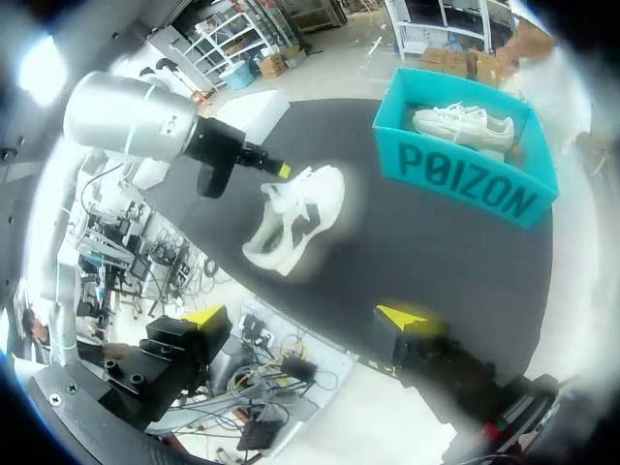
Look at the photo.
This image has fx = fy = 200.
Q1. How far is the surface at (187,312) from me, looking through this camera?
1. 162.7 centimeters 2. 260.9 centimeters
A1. 1. 162.7 centimeters

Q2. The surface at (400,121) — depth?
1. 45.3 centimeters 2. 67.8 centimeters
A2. 1. 45.3 centimeters

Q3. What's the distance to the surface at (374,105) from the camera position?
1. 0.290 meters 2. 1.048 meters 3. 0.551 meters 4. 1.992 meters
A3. 3. 0.551 meters

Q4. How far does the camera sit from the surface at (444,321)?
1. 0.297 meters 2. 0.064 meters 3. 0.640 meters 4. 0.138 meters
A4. 1. 0.297 meters

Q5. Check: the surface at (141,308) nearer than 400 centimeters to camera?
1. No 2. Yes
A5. 2. Yes

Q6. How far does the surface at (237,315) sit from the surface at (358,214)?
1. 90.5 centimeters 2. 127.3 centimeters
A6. 2. 127.3 centimeters

